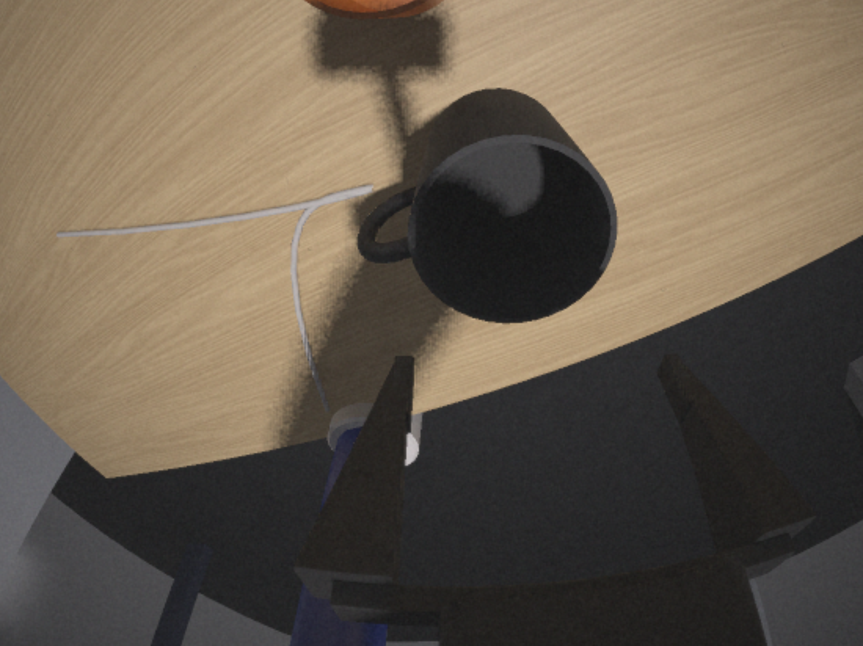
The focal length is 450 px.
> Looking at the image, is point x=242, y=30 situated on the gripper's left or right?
The answer is left.
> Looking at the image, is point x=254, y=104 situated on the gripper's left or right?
The answer is left.
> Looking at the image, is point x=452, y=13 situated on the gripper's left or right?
The answer is left.
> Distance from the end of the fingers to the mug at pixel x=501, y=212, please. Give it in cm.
Approximately 17.4 centimetres.
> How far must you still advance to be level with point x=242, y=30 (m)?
Point x=242, y=30 is 0.183 metres ahead.
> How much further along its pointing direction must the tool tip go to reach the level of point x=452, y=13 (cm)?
Point x=452, y=13: 17.8 centimetres.
